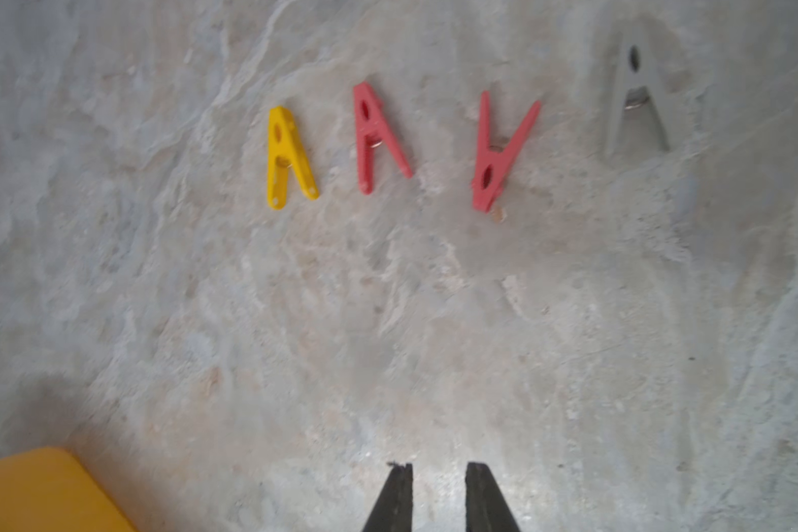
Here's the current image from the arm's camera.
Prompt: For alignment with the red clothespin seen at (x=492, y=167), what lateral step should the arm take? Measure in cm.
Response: 2.6 to the right

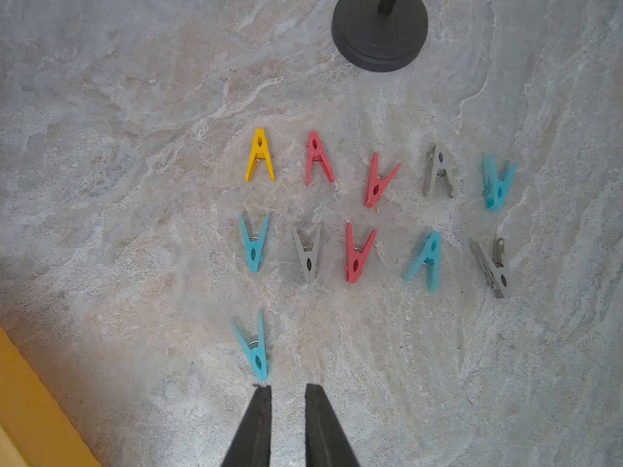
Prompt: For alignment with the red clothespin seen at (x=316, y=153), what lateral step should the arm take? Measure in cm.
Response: 2.7 to the right

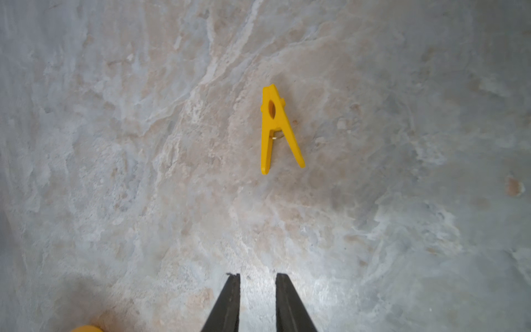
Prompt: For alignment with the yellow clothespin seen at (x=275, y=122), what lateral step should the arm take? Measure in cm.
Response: 1.1 to the right

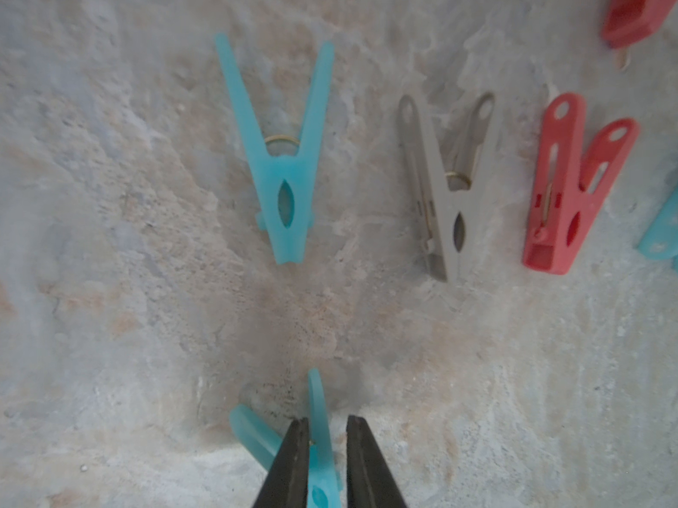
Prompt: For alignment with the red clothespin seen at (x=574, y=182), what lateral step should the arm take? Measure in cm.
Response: 8.2 to the right

